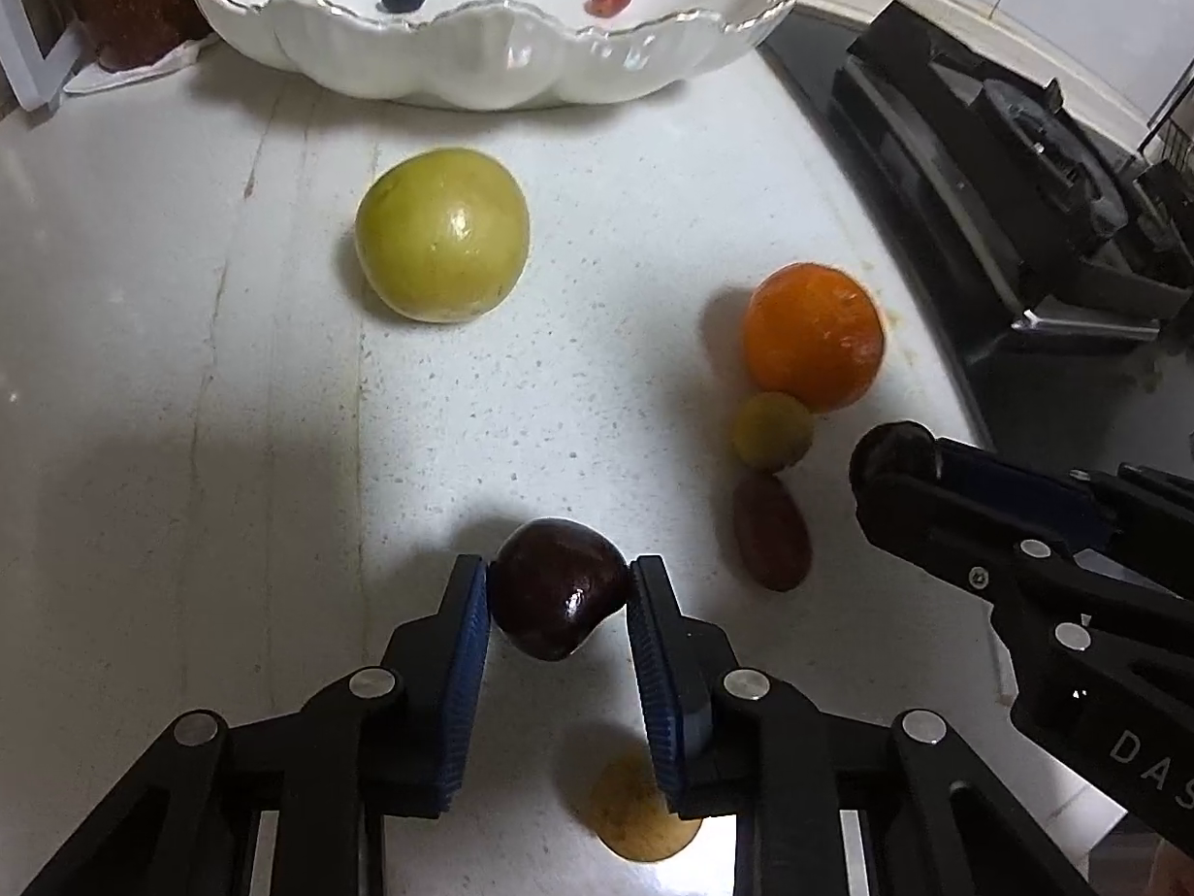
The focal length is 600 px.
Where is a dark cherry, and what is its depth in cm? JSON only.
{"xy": [556, 578], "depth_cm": 10.9}
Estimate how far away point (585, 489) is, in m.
0.155
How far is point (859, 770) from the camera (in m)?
0.062
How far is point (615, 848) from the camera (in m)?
0.102
